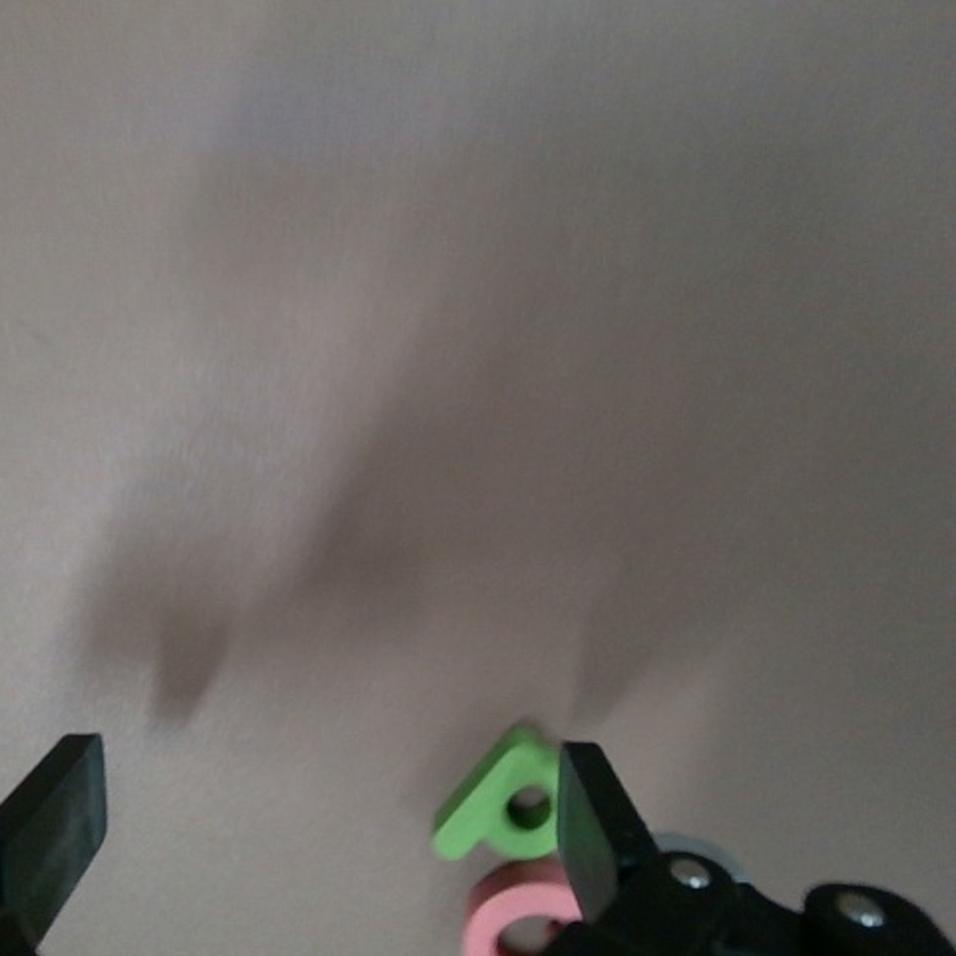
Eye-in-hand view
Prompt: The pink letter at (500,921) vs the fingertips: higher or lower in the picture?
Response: Lower.

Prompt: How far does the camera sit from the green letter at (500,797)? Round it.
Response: 17 centimetres.

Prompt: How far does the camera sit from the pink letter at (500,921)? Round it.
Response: 17 centimetres.

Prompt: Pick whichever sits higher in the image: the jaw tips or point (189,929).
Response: The jaw tips.

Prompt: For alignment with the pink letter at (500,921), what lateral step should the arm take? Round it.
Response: 4 centimetres right.

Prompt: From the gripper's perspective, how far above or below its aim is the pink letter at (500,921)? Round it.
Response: 4 centimetres down.

